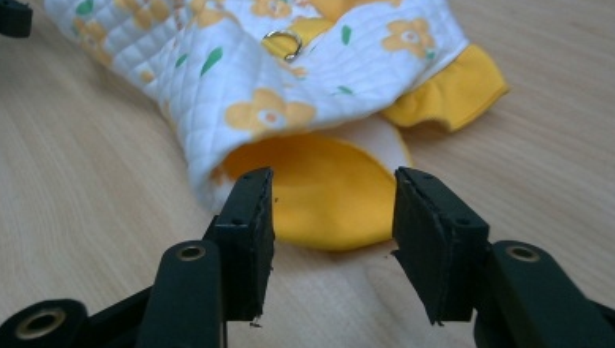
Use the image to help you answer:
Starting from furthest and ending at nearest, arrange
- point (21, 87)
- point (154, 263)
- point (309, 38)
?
1. point (21, 87)
2. point (309, 38)
3. point (154, 263)

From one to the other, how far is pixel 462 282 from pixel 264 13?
0.214m

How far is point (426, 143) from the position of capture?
17.6cm

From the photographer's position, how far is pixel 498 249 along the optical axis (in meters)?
0.068

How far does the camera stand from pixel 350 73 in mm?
163

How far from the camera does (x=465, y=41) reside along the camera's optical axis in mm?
181

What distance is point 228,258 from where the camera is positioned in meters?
0.073

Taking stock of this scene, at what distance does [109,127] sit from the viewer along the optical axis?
19.9cm

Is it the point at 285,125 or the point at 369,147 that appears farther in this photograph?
the point at 369,147

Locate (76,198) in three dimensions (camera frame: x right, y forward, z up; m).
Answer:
(-0.116, 0.170, -0.012)

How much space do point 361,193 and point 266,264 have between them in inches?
2.87

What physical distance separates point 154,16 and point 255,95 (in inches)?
3.80

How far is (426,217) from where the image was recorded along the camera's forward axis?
0.261ft

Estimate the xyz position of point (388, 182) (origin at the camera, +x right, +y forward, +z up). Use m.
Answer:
(0.034, 0.145, -0.004)

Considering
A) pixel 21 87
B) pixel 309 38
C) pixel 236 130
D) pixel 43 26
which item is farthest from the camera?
pixel 43 26

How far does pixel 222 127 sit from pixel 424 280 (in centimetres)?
8.5

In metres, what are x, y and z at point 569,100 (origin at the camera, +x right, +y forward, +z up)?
(0.143, 0.187, 0.040)

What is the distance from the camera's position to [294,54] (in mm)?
194

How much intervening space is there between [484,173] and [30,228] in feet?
0.713

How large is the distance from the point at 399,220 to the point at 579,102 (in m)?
0.159

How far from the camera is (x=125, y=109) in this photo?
0.678 ft

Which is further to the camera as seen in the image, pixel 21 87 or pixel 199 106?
pixel 21 87
